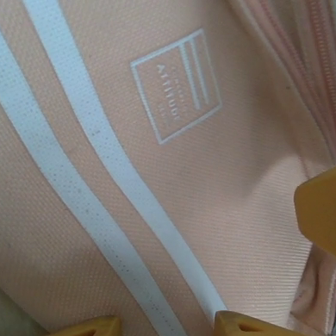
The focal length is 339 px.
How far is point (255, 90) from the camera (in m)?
0.117
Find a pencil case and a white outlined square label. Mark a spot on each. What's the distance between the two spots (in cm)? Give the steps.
Pencil case: at (44, 155), depth ≈ 8.0 cm
White outlined square label: at (175, 86), depth ≈ 9.6 cm
Difference in the image plane ≈ 3.9 cm
Depth difference = 9.6 - 8.0 = 1.6 cm
Distance = √(difference in the image plane² + depth difference²) = √(3.9² + 1.6²) = 4.2 cm
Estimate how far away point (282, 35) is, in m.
0.123
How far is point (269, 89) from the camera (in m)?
0.122
